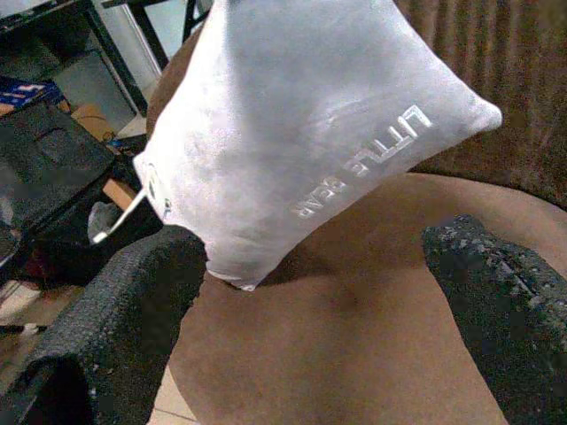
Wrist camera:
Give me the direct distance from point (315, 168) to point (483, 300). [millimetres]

246mm.

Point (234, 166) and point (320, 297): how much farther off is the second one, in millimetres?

99mm.

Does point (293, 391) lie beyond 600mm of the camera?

No.

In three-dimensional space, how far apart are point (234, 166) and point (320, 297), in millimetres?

202mm.

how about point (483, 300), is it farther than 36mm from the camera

Yes.

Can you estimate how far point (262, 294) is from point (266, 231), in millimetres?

129mm.

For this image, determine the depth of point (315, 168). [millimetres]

318mm.

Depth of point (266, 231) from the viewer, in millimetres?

377mm.

